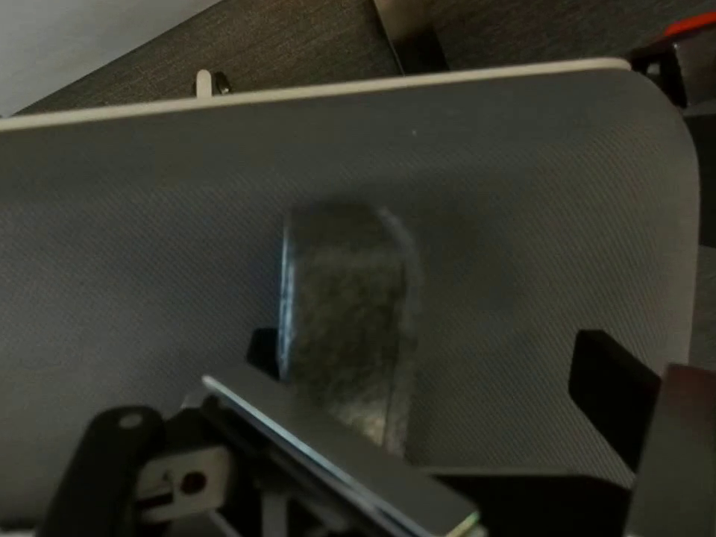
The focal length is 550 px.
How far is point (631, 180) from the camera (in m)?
0.174
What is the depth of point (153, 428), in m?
0.102
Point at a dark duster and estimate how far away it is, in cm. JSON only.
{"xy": [344, 312], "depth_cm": 13.2}
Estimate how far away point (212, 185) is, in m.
0.156
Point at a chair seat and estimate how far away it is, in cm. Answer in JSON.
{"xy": [105, 283], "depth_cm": 16.0}
